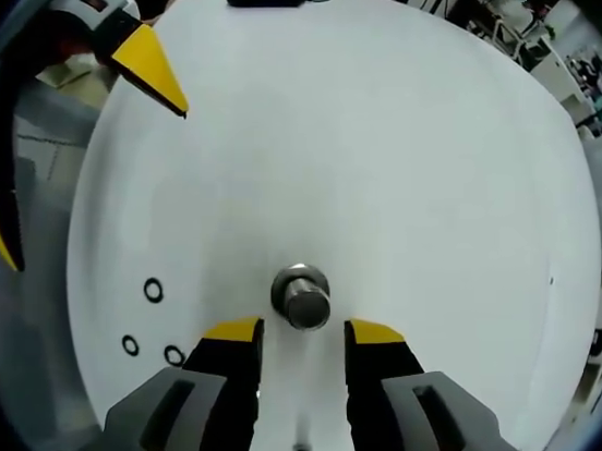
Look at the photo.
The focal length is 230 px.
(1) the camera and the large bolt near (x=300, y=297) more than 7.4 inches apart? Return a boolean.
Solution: false
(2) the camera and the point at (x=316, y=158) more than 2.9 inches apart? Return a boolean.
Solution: true
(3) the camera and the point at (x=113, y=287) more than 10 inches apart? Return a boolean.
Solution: false
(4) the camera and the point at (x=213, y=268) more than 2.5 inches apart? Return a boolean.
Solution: true
